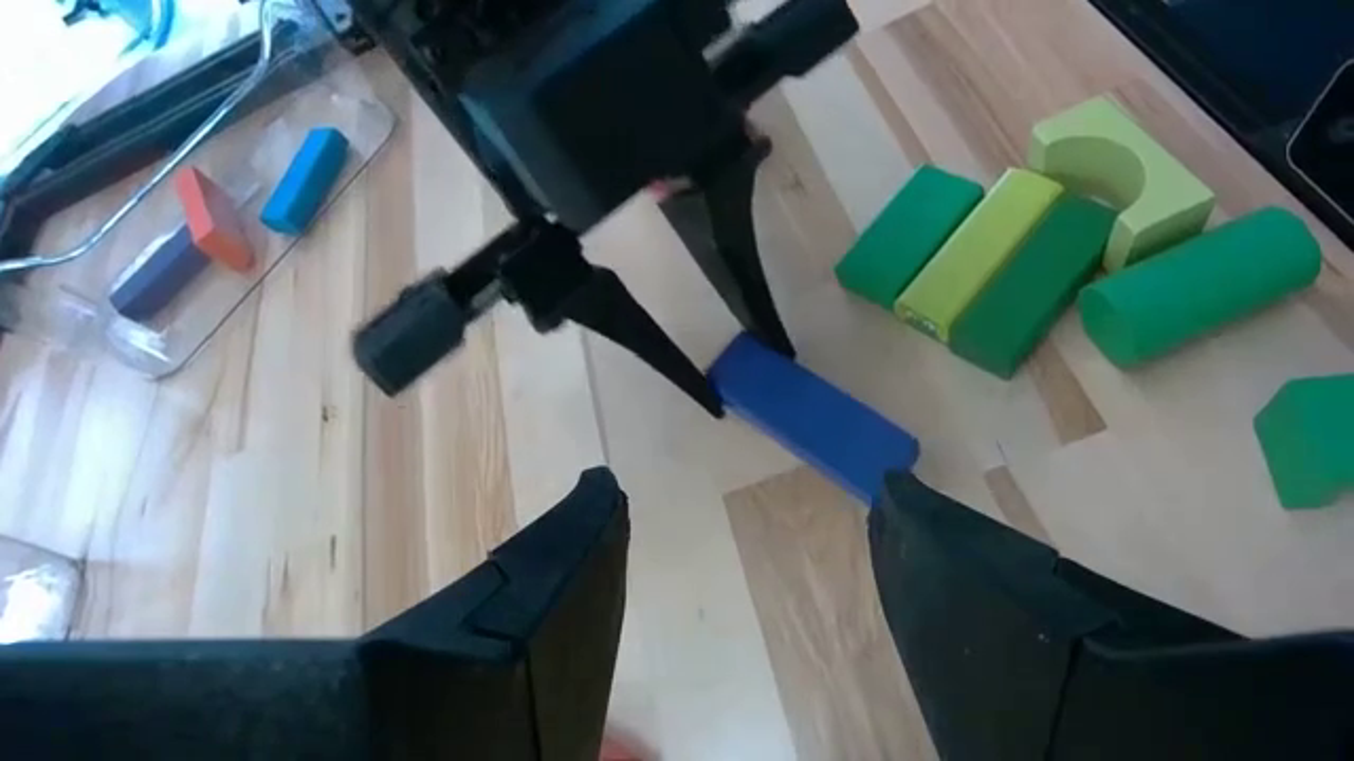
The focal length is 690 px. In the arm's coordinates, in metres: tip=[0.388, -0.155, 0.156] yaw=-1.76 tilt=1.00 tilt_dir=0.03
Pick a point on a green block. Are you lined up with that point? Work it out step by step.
Green block: at (904, 235)
Going straight down, the gripper lands at: (858, 687)
Error right in the picture: about 0.045 m
Error up in the picture: about 0.160 m
Picture right, in the arm's axes = (cos(yaw), sin(yaw)) = (cos(-1.76), sin(-1.76)) = (-0.188, -0.982)
Picture up, in the arm's axes = (-sin(yaw), cos(yaw)) = (0.982, -0.188)
Move = error right * picture right + error up * picture up = 0.045 * (-0.188, -0.982) + 0.160 * (0.982, -0.188) = (0.149, -0.074) m
Goal = tip + move = (0.388, -0.155) + (0.149, -0.074) = (0.537, -0.229) m
Length of the move = sqrt(0.149^2 + (-0.074)^2) = 0.166 m
Lined up (within 0.02 m)? 0.166 >= 0.02, so no
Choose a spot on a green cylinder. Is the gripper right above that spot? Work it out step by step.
Green cylinder: at (1215, 277)
Going straight down, the gripper lands at: (858, 687)
Error right in the picture: about 0.132 m
Error up in the picture: about 0.105 m
Picture right, in the arm's axes = (cos(yaw), sin(yaw)) = (cos(-1.76), sin(-1.76)) = (-0.188, -0.982)
Picture up, in the arm's axes = (-sin(yaw), cos(yaw)) = (0.982, -0.188)
Move = error right * picture right + error up * picture up = 0.132 * (-0.188, -0.982) + 0.105 * (0.982, -0.188) = (0.078, -0.149) m
Goal = tip + move = (0.388, -0.155) + (0.078, -0.149) = (0.466, -0.304) m
Length of the move = sqrt(0.078^2 + (-0.149)^2) = 0.168 m
Lined up (within 0.02 m)? 0.168 >= 0.02, so no
